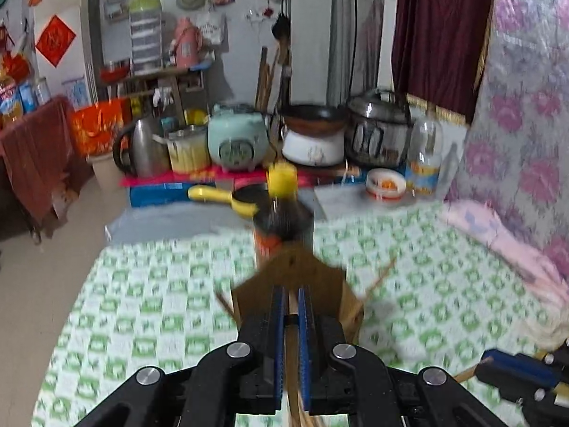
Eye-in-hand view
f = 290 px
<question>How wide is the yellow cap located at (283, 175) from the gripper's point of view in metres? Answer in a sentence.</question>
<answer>The yellow cap located at (283, 175) measures 0.033 m across.</answer>
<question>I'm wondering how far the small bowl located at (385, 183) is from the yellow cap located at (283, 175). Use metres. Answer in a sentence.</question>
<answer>As the crow flies, the yellow cap located at (283, 175) to the small bowl located at (385, 183) is 0.565 m.</answer>
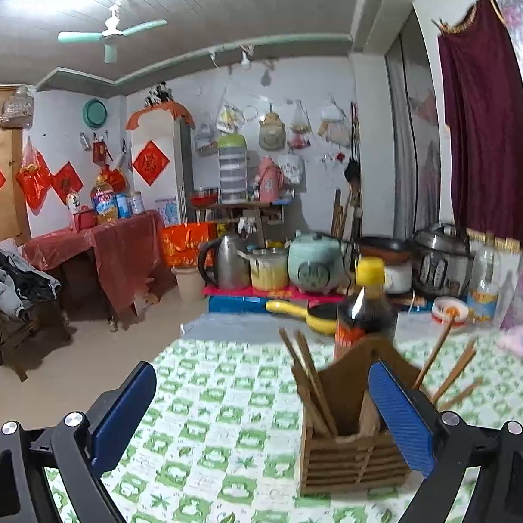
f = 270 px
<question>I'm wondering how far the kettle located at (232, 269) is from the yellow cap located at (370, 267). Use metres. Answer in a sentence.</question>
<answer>As the crow flies, the yellow cap located at (370, 267) to the kettle located at (232, 269) is 0.822 m.</answer>
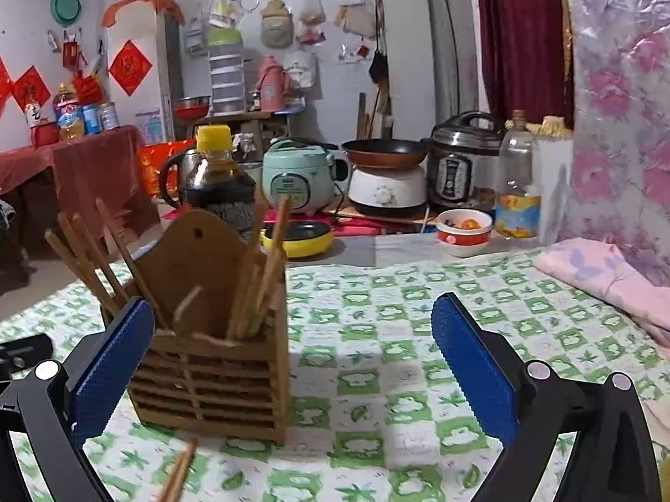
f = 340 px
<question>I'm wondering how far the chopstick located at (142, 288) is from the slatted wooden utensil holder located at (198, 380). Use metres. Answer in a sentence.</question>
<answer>As the crow flies, the slatted wooden utensil holder located at (198, 380) to the chopstick located at (142, 288) is 0.098 m.</answer>
